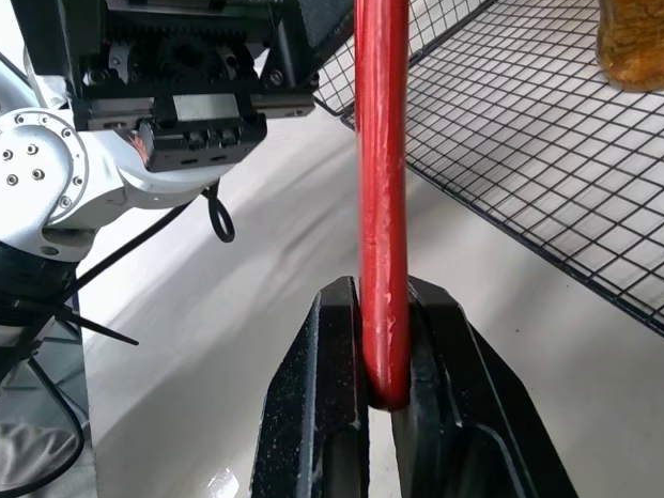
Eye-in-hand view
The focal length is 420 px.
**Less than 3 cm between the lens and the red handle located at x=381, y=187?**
no

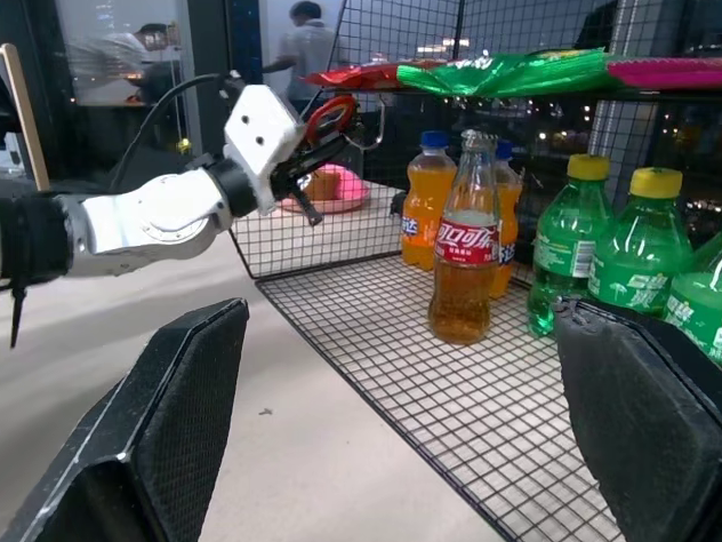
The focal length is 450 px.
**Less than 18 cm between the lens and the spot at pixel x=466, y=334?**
no

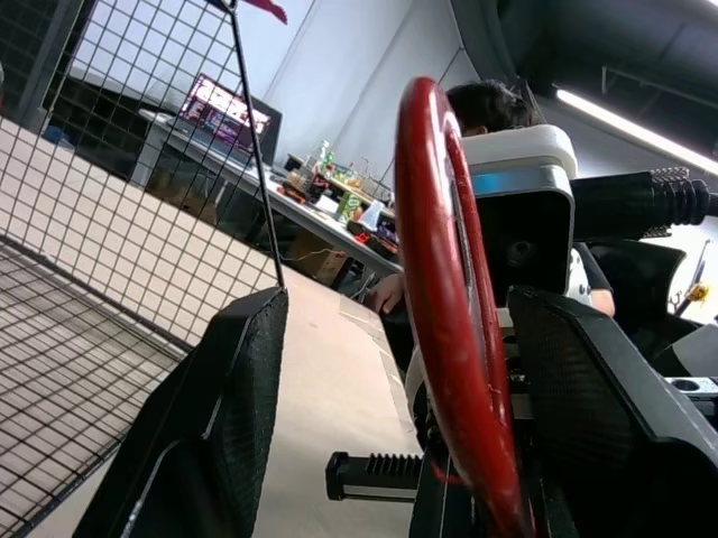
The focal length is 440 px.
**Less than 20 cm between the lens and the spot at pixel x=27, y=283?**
no

